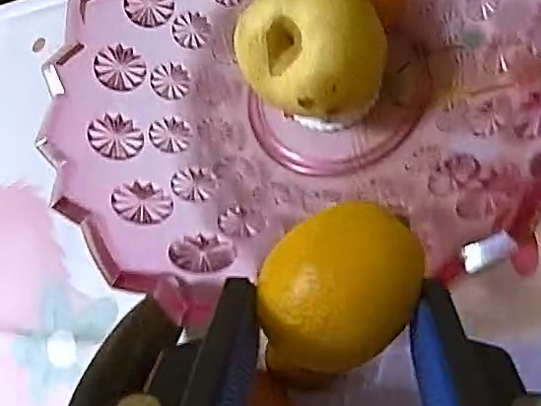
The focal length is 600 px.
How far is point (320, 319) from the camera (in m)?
0.11
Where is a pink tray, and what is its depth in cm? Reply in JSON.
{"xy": [180, 176], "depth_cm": 29.0}
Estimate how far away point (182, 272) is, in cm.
23.3
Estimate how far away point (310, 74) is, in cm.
26.4
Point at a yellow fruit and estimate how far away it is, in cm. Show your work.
Location: (339, 284)
Endpoints: (272, 349), (406, 226)
Size in pixels = sqrt((406 - 272)^2 + (349 - 226)^2) = 182 px
True size: about 3.6 cm
Distance from the camera = focal length * true size / size in pixels = 600 * 3.6 / 182 = 11.9 cm
